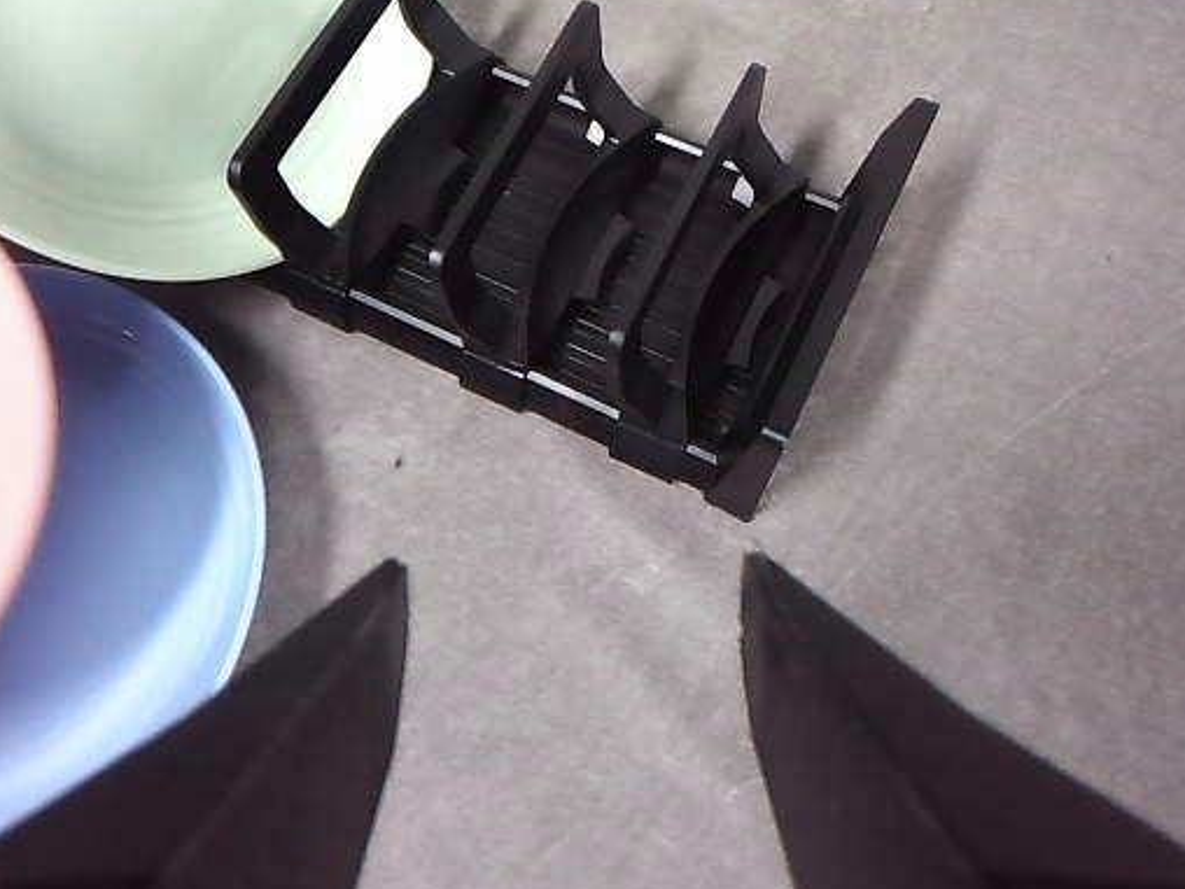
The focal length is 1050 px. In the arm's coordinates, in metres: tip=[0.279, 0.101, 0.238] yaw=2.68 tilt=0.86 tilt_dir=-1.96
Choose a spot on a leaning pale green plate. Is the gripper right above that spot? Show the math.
Leaning pale green plate: at (87, 5)
Going straight down, the gripper lands at: (622, 778)
Offset right in the picture ≈ -0.161 m
Offset up in the picture ≈ 0.215 m
Picture right, in the arm's axes = (cos(yaw), sin(yaw)) = (cos(2.68), sin(2.68)) = (-0.895, 0.445)
Picture up, in the arm's axes = (-sin(yaw), cos(yaw)) = (-0.445, -0.895)
Move = offset right * picture right + offset up * picture up = -0.161 * (-0.895, 0.445) + 0.215 * (-0.445, -0.895) = (0.048, -0.264) m
Target = tip + move = (0.279, 0.101) + (0.048, -0.264) = (0.327, -0.163) m
Length of the move = sqrt(0.048^2 + (-0.264)^2) = 0.268 m
Lined up (within 0.02 m)? 0.268 >= 0.02, so no
